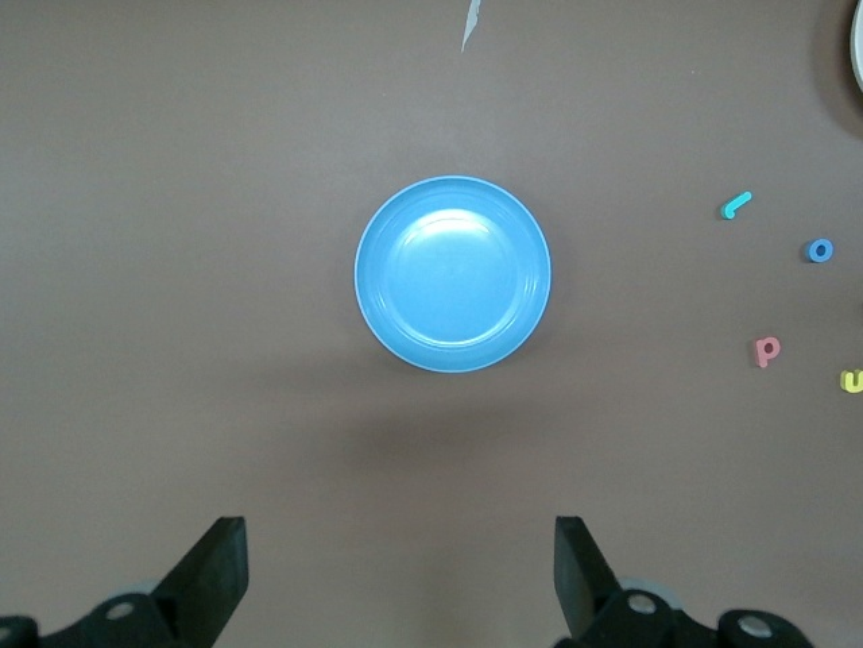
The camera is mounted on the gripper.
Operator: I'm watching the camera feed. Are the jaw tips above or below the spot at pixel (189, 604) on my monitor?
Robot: Above
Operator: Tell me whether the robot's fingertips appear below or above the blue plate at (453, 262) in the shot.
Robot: Below
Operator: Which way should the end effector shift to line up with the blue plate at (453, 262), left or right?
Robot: Right
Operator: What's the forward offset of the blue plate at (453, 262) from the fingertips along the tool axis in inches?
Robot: 15.2 in
